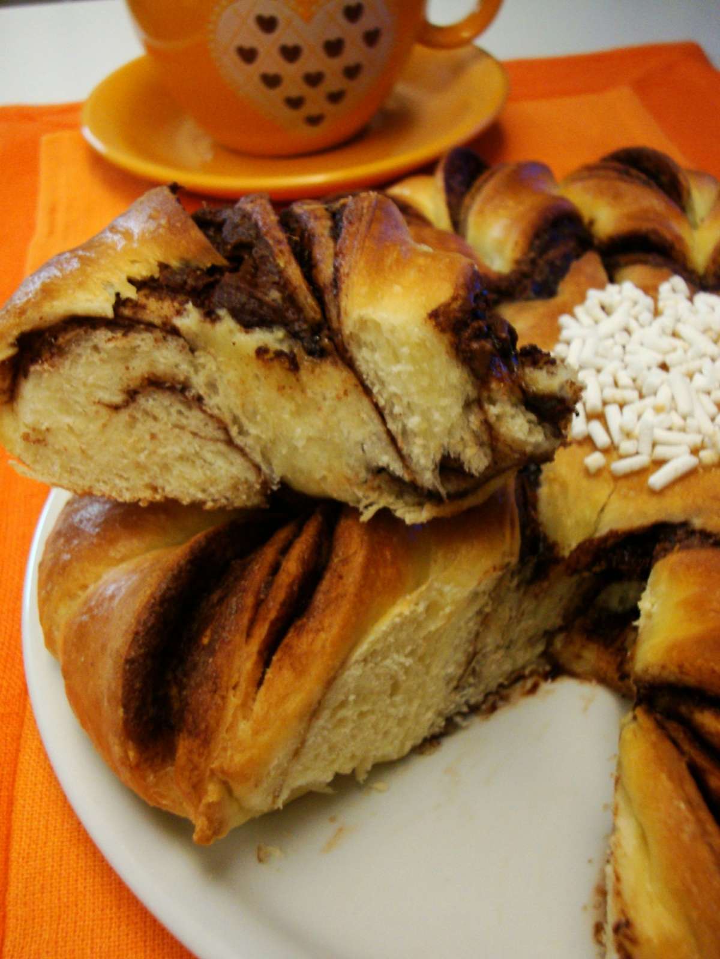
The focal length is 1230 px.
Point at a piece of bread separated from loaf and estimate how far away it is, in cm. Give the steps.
Pixel: (281, 642)
Edge pixels: (62, 661), (564, 611)
Size in pixels = sqrt((564 - 62)^2 + (661 - 611)^2) = 504 px
True size: about 10.8 cm
Depth = focal length * true size / size in pixels = 1230 * 10.8 / 504 = 26.4 cm
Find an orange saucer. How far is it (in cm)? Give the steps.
Pixel: (362, 161)
Edge pixels: (94, 147), (500, 109)
Size in pixels = sqrt((500 - 94)^2 + (147 - 109)^2) = 408 px
True size: about 14.6 cm
Depth = focal length * true size / size in pixels = 1230 * 14.6 / 408 = 44.0 cm
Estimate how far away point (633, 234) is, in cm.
32.7
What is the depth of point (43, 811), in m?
0.279
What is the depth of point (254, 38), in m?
0.380
